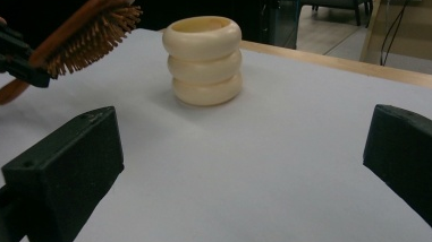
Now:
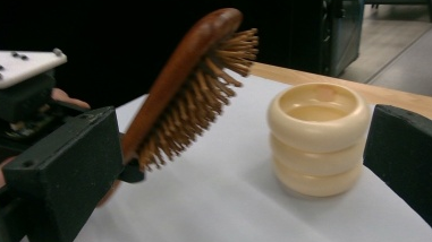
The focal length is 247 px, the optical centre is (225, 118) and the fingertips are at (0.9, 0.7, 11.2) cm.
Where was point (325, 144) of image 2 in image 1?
[205, 50]
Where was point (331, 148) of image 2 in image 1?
[210, 55]
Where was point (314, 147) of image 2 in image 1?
[197, 55]
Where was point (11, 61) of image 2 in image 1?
out of view
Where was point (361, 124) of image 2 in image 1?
[232, 36]
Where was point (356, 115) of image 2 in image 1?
[228, 29]
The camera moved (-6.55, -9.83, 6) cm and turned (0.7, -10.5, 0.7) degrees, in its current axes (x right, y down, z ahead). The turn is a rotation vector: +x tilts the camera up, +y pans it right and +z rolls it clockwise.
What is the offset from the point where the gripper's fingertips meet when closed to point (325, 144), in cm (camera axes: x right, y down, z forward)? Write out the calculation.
Match in image 1: (205, 50)
Lens distortion: small
Corrected for the turn = (205, 50) rotated by (-0.7, 10.5, -0.7) degrees = (250, 53)
Shift in y = 53 - 144 = -91 px
Pixels from centre = 53 - 118 = -65 px
Depth = (focal length · move down - pixels from centre · move ahead) / shift = (247 · (-9.83) - (-65) · 6) / (-91) = (-2428.01 - (-390)) / (-91) = -2038.01 / (-91) = 22.4 cm
Right of the camera = (x - centre x) · depth / focal length = (325 - 225) · 22.4 / 247 = 9.1 cm
Down from the camera = (y - centre y) · depth / focal length = (144 - 118) · 22.4 / 247 = 2.4 cm
Offset = (right, down, depth) - fingertips = (9.1, 2.4, 22.4) - (0.9, 0.7, 11.2) = (8.2, 1.7, 11.2) cm
Between the fingers? no
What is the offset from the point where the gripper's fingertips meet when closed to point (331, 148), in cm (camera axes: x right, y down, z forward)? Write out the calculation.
Match in image 1: (210, 55)
Lens distortion: small
Corrected for the turn = (210, 55) rotated by (-0.7, 10.5, -0.7) degrees = (255, 58)
Shift in y = 58 - 148 = -90 px
Pixels from centre = 58 - 118 = -60 px
Depth = (focal length · move down - pixels from centre · move ahead) / shift = (247 · (-9.83) - (-60) · 6) / (-90) = (-2428.01 - (-360)) / (-90) = -2068.01 / (-90) = 23.0 cm
Right of the camera = (x - centre x) · depth / focal length = (331 - 225) · 23.0 / 247 = 9.9 cm
Down from the camera = (y - centre y) · depth / focal length = (148 - 118) · 23.0 / 247 = 2.8 cm
Offset = (right, down, depth) - fingertips = (9.9, 2.8, 23.0) - (0.9, 0.7, 11.2) = (9.0, 2.1, 11.8) cm
Between the fingers? no
